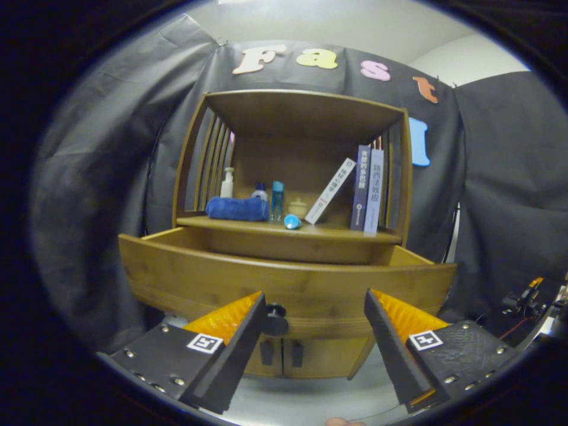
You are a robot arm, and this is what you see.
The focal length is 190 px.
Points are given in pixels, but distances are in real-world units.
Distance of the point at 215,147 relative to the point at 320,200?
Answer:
roughly 0.386 m
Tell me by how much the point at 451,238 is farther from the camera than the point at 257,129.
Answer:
Estimated 0.206 m.
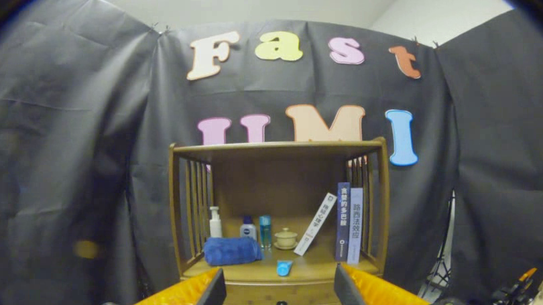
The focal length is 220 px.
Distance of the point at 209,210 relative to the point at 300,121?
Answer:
roughly 0.548 m
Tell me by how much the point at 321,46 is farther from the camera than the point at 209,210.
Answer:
Estimated 0.261 m.
